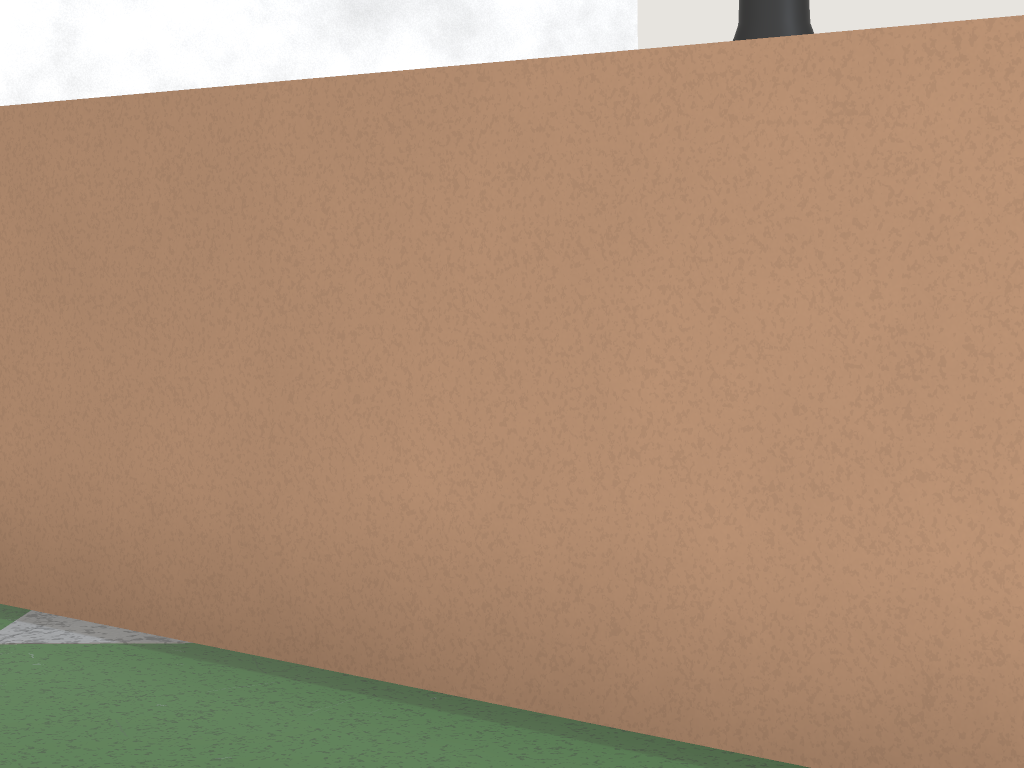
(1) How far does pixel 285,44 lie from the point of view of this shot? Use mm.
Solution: 1235
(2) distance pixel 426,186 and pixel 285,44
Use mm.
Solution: 815
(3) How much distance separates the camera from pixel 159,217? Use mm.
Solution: 503
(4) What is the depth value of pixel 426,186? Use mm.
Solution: 439
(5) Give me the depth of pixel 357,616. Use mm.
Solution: 462
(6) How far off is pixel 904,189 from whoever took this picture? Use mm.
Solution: 359
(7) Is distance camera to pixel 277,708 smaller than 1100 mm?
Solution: Yes
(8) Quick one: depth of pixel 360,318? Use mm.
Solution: 456
